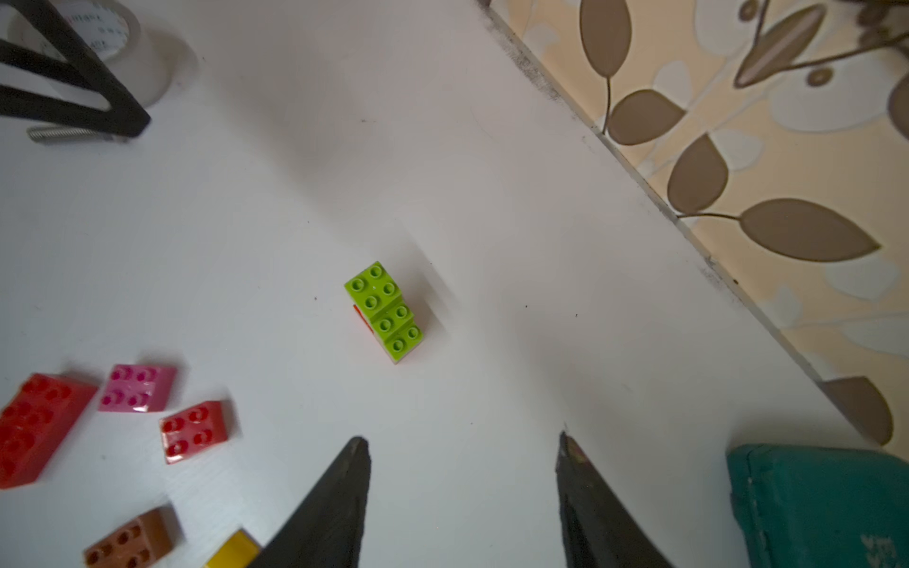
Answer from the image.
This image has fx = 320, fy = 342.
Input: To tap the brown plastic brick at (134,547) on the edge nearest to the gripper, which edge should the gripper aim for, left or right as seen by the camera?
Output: right
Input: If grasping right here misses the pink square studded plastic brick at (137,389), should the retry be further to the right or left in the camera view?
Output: left
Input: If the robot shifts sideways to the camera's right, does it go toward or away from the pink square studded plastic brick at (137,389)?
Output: away from
